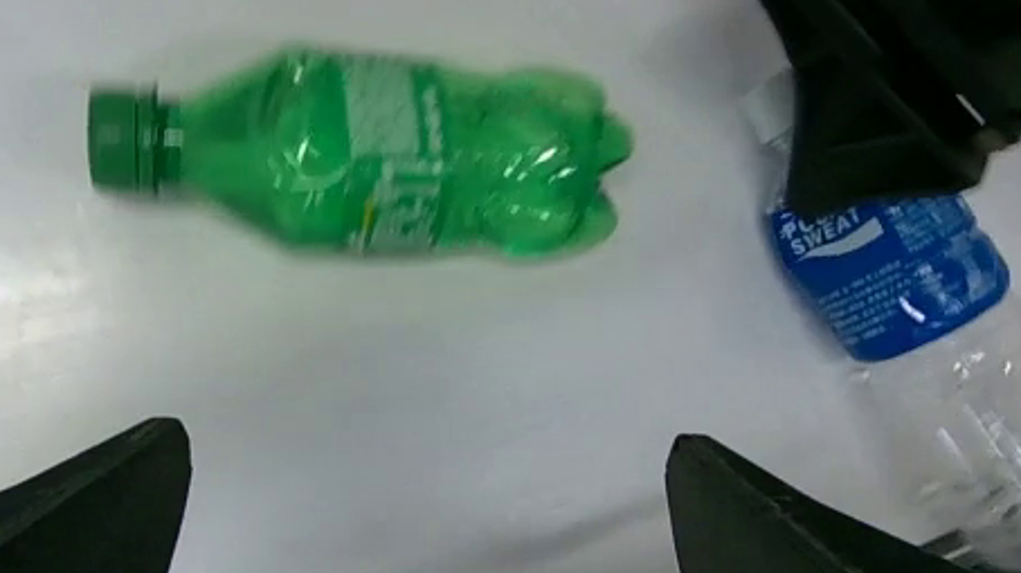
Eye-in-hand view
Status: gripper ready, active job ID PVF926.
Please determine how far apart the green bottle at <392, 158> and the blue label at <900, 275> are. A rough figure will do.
189 mm
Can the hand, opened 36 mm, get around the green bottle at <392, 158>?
No
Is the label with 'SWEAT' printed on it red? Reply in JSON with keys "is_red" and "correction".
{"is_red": false, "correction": "The label with 'SWEAT' on it is blue."}
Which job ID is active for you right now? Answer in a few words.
Job ID PVF926.
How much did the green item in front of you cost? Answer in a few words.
Can't tell from the photo.
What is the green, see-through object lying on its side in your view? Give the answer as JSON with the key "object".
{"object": "plastic bottle"}
